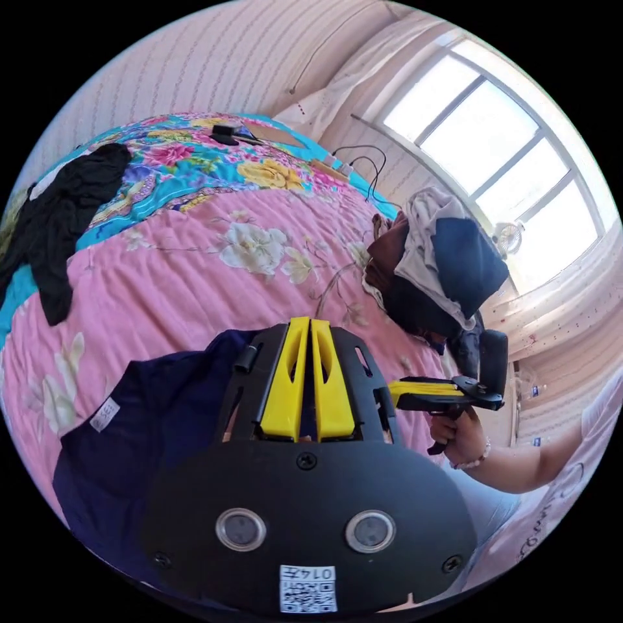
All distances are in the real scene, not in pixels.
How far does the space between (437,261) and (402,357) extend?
8.80 inches

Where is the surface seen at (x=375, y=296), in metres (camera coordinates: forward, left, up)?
(0.405, -0.139, 0.047)

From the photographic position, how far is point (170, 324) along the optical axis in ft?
0.628

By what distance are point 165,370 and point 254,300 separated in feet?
0.512

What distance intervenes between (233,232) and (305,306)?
185 mm

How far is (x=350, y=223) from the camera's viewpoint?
510 millimetres

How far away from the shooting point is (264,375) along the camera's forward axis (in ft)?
0.258

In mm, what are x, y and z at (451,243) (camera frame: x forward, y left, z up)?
(295, -282, 151)

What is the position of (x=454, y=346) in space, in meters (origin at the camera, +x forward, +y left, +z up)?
(0.494, -0.459, -0.095)

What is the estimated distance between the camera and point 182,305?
207 mm

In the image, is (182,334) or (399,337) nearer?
(182,334)

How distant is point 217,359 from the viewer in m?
0.197

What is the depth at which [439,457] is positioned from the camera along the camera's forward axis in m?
0.304

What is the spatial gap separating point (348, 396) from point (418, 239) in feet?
1.417

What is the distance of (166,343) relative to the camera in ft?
0.603

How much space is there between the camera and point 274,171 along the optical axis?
482 mm

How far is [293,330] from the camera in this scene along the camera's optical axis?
4.25 inches

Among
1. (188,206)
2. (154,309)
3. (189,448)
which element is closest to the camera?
(189,448)

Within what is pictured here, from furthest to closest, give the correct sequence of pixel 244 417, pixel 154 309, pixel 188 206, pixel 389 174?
pixel 389 174, pixel 188 206, pixel 154 309, pixel 244 417

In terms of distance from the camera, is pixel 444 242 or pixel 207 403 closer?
pixel 207 403

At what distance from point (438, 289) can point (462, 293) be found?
0.060 metres

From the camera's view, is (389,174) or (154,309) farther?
(389,174)

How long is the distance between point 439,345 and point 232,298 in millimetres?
525
